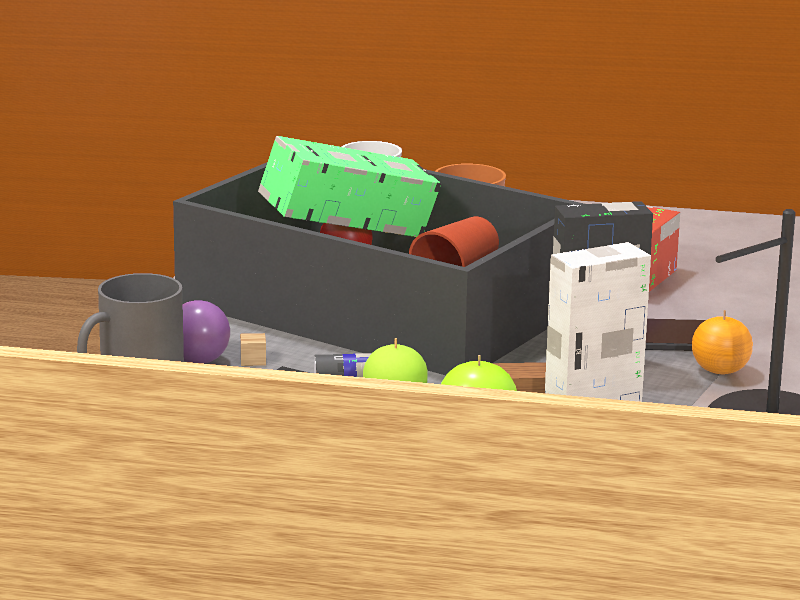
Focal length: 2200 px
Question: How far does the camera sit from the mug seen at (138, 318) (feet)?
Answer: The depth of the mug seen at (138, 318) is 7.1 feet.

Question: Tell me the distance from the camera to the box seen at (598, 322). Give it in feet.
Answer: Measured from the camera, the box seen at (598, 322) is 7.0 feet away.

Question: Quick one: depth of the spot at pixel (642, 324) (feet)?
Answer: The distance between the lens and the spot at pixel (642, 324) is 7.1 feet.

